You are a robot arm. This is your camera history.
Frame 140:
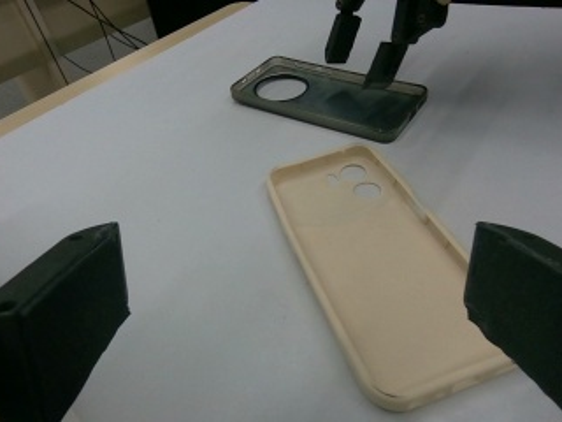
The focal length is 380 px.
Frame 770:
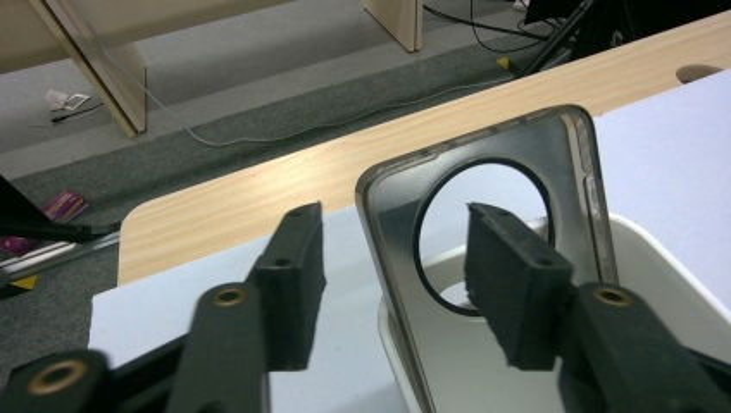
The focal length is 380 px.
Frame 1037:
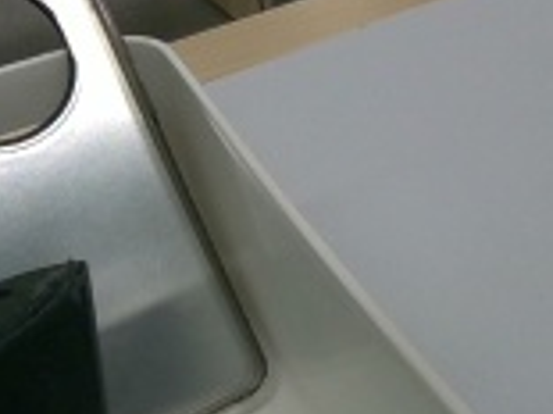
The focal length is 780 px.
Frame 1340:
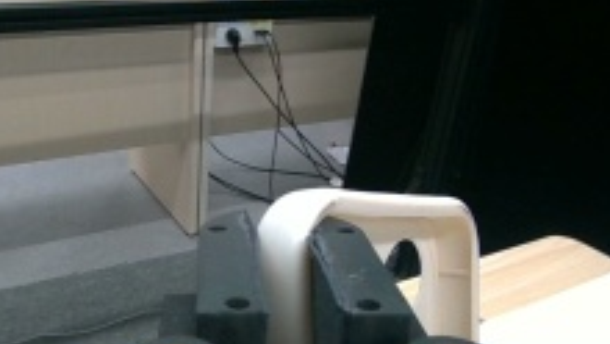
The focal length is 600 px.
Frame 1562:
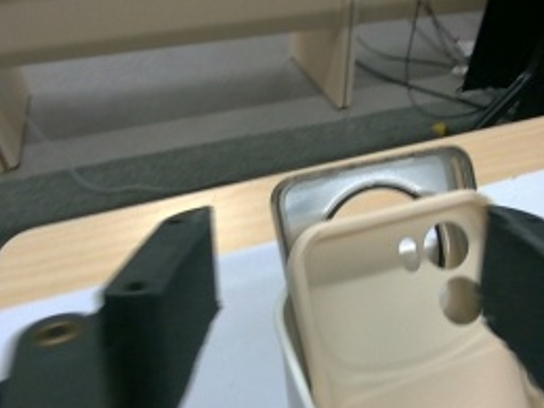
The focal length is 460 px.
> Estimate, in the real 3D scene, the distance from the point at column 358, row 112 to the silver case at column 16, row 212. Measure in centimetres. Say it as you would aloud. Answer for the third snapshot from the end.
Nineteen centimetres.
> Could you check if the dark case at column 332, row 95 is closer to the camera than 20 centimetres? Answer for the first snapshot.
No.
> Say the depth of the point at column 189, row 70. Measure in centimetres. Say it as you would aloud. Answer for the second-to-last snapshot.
One hundred sixty-four centimetres.
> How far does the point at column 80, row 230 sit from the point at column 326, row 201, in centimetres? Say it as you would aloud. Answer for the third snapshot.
Twelve centimetres.
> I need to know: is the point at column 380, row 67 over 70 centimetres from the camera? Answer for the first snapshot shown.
No.
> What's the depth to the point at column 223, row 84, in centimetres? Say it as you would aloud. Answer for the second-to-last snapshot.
One hundred seventy centimetres.
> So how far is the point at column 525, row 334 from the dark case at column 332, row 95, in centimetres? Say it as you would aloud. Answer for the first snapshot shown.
Thirty centimetres.
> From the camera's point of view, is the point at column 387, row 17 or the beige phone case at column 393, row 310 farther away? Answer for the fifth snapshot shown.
The point at column 387, row 17.
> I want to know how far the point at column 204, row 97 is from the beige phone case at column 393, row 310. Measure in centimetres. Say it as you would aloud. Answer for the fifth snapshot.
One hundred eighty-five centimetres.
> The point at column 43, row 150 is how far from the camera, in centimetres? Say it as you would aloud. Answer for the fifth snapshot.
One hundred sixty-six centimetres.
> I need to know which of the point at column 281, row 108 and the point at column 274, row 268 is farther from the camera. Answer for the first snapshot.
The point at column 281, row 108.
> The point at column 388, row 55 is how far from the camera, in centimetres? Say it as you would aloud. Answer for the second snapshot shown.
One hundred sixty-five centimetres.
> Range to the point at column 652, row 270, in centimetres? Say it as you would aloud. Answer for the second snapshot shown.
Twelve centimetres.
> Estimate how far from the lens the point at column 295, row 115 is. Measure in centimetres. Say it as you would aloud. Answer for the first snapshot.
Thirty-three centimetres.
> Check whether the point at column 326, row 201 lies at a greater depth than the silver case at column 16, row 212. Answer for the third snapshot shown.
Yes.
